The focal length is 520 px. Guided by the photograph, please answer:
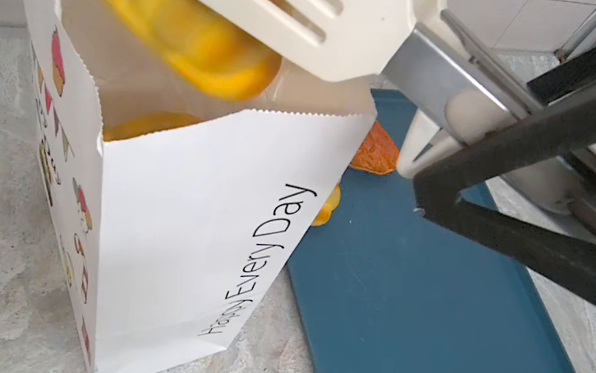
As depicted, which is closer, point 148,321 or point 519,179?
point 519,179

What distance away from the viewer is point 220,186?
0.693ft

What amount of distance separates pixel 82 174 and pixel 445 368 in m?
0.392

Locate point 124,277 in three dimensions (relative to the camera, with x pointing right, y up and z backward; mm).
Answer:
(-83, -41, -237)

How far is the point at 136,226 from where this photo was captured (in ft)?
0.676

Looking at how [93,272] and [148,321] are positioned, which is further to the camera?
[148,321]

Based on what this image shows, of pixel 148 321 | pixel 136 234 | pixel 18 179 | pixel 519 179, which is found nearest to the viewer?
pixel 519 179

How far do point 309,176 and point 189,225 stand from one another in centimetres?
5.7

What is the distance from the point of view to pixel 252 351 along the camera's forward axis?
42.8cm

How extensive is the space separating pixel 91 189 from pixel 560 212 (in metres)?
0.164

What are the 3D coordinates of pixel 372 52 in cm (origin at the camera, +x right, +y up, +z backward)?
(2.2, 3.7, -16.2)

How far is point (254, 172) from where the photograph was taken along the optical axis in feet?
0.702

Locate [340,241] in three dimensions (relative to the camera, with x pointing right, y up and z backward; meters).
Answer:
(0.040, -0.053, -0.514)

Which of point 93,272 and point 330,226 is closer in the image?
point 93,272

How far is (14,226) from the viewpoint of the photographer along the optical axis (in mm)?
414

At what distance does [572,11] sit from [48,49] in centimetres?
83.8

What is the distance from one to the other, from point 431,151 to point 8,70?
469 millimetres

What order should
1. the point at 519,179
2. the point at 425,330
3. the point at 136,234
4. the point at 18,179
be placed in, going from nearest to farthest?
the point at 519,179, the point at 136,234, the point at 18,179, the point at 425,330

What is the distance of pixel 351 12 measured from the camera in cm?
15.7

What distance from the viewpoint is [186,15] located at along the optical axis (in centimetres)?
17.3

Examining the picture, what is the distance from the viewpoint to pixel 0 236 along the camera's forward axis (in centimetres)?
40.5

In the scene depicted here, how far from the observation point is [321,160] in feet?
0.740
